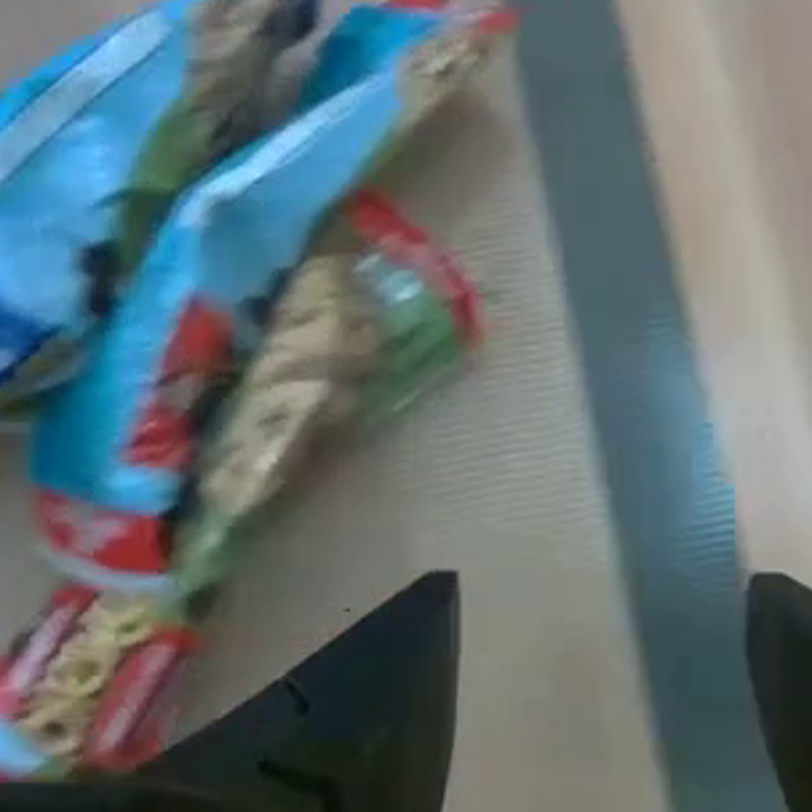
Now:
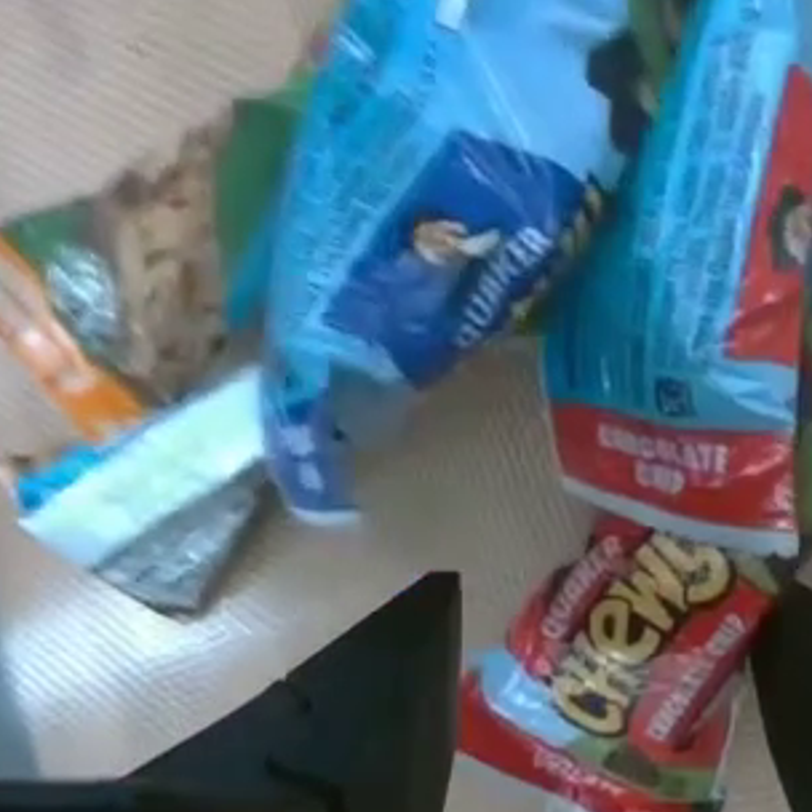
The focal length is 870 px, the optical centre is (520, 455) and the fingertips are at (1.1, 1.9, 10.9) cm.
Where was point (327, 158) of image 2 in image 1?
out of view
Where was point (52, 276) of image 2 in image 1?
out of view
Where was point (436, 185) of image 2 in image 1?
out of view
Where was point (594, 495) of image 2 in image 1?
[52, 557]
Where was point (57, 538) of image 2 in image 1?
out of view
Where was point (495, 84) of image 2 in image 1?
out of view
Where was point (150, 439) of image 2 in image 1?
out of view
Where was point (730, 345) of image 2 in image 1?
[130, 455]
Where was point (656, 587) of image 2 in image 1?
[96, 641]
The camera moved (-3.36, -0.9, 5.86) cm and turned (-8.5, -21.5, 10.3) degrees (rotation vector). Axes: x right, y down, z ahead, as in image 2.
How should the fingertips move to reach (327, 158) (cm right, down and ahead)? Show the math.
In image 1: out of view, so can't triangulate
Depth: about 9.5 cm
Right of the camera = (x - centre x) * depth / focal length = (327 - 520) * 9.5 / 870 = -2.1 cm
Down from the camera = (y - centre y) * depth / focal length = (158 - 455) * 9.5 / 870 = -3.2 cm
From the fingertips = (right, down, depth) - fingertips = (-2.1, -3.2, 9.5) - (1.1, 1.9, 10.9) = (-3.2, -5.1, -1.4) cm
Between the fingers? no
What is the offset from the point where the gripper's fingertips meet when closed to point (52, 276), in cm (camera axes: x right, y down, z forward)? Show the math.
In image 1: out of view, so can't triangulate
Depth: about 12.9 cm
Right of the camera = (x - centre x) * depth / focal length = (52 - 520) * 12.9 / 870 = -6.9 cm
Down from the camera = (y - centre y) * depth / focal length = (276 - 455) * 12.9 / 870 = -2.7 cm
From the fingertips = (right, down, depth) - fingertips = (-6.9, -2.7, 12.9) - (1.1, 1.9, 10.9) = (-8.0, -4.6, 2.0) cm
Between the fingers? no
